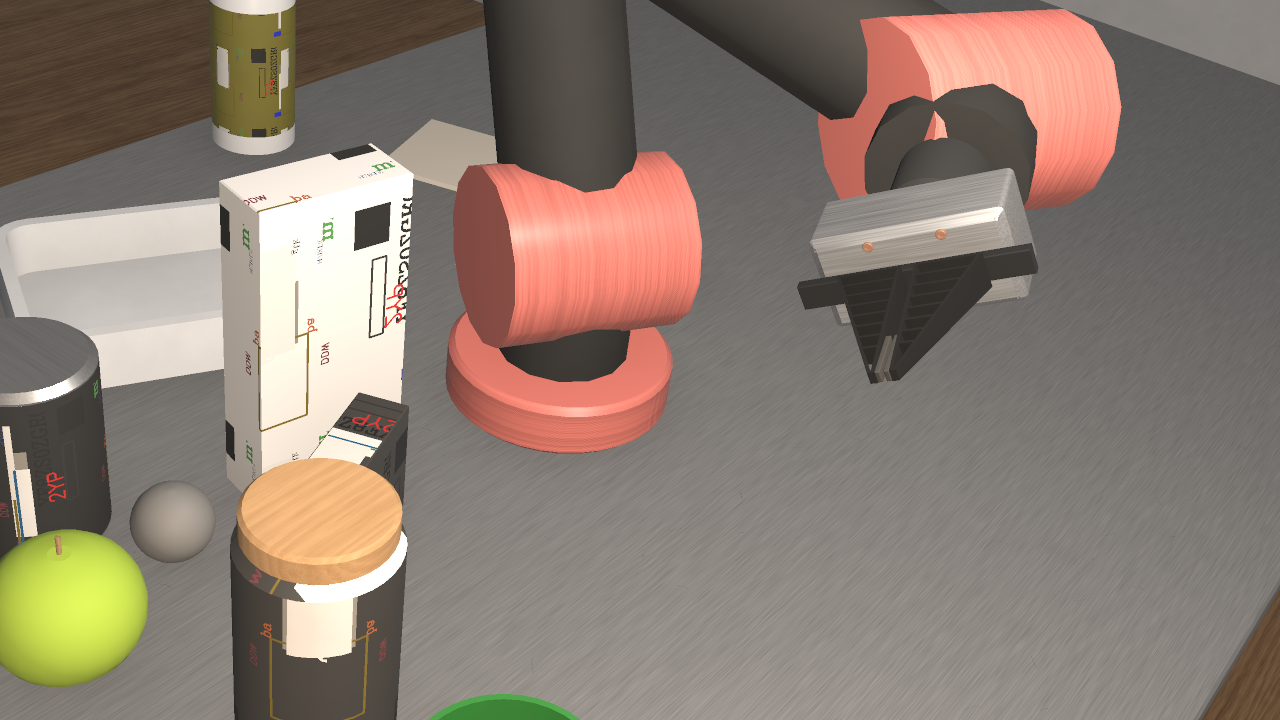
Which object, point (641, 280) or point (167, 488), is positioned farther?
point (641, 280)

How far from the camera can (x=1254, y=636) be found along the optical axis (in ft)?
6.720

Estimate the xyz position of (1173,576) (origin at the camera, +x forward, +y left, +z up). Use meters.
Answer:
(0.885, -0.317, -0.128)

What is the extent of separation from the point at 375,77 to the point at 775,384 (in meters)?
0.519

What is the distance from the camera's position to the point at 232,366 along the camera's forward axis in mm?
792

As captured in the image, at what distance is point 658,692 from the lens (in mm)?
754

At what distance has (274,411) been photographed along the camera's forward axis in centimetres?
78.9

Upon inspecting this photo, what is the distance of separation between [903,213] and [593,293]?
0.232 meters

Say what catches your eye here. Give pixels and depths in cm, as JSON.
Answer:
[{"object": "jar", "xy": [317, 594], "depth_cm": 60.4}, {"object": "ball", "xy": [172, 521], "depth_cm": 75.7}]

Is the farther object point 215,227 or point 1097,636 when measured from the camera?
point 215,227

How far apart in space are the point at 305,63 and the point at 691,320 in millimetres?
2312

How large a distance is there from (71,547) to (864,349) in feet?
1.221

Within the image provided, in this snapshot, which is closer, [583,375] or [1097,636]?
[1097,636]

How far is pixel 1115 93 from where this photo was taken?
2.540 ft

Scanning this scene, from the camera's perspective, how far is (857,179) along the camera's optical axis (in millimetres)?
796

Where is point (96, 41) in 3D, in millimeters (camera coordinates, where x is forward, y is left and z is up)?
(3105, 1131, 663)

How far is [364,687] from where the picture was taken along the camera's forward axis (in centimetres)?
64.4

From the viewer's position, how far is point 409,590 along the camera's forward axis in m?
0.790
